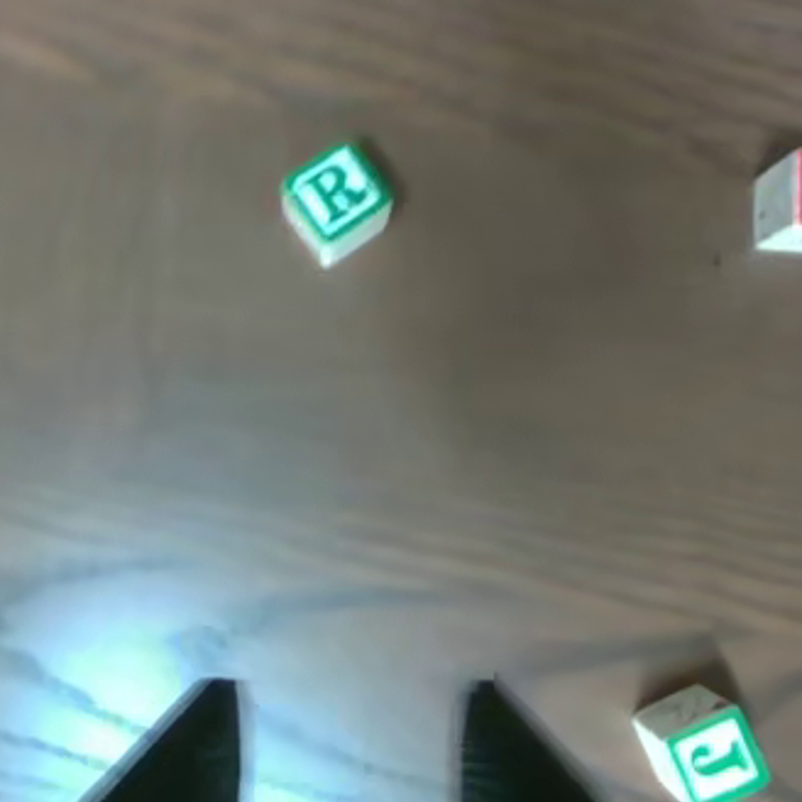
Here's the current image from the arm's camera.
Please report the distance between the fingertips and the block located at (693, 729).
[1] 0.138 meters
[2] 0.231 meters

2

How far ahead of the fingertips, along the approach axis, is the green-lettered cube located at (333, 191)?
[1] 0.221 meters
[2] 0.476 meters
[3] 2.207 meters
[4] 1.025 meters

1

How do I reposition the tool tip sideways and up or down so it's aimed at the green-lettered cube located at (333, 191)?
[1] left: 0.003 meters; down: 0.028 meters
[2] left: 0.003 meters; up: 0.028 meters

2

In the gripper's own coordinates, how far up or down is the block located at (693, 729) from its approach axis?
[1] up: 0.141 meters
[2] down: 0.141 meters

2

